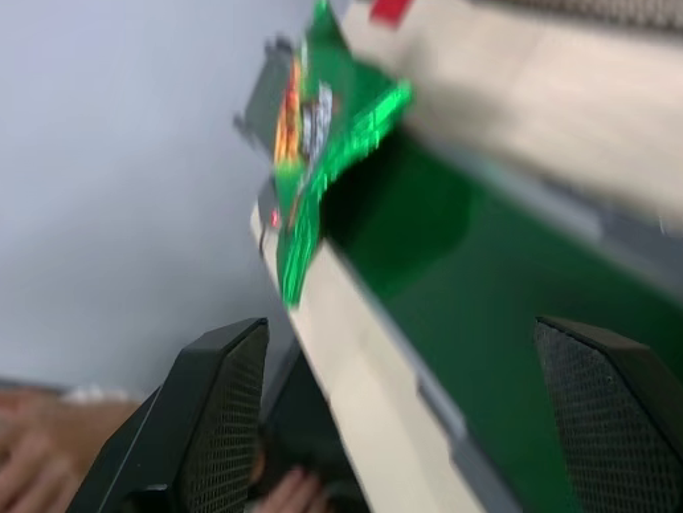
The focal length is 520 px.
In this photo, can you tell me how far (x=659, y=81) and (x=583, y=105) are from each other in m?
0.043

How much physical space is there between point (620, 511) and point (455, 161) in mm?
198

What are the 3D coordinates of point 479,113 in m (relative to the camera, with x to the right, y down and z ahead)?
(0.095, -0.098, 0.357)

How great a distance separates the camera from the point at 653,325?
142 millimetres

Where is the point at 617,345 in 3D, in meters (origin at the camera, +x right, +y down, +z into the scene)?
(0.042, 0.014, 0.078)

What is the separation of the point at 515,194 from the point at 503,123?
0.144m

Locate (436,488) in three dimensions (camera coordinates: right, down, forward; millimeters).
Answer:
(54, 133, 288)

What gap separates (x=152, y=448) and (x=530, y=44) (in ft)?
1.149

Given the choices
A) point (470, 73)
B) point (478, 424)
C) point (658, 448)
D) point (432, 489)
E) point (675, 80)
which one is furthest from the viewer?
point (470, 73)

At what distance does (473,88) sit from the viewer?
1.224ft

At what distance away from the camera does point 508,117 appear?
13.00 inches

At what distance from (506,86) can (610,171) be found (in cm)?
11.8

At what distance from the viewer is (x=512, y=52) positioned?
349mm

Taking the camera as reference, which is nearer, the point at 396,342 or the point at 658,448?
the point at 658,448

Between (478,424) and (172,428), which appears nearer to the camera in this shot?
(172,428)

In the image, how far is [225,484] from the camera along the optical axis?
0.073 m

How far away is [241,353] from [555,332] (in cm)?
5.7

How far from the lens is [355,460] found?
36.7 centimetres

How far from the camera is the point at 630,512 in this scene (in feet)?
0.218

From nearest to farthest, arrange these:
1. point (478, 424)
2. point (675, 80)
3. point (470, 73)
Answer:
point (478, 424), point (675, 80), point (470, 73)

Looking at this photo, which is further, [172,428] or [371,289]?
[371,289]

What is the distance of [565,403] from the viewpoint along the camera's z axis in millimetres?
90

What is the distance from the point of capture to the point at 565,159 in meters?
0.278
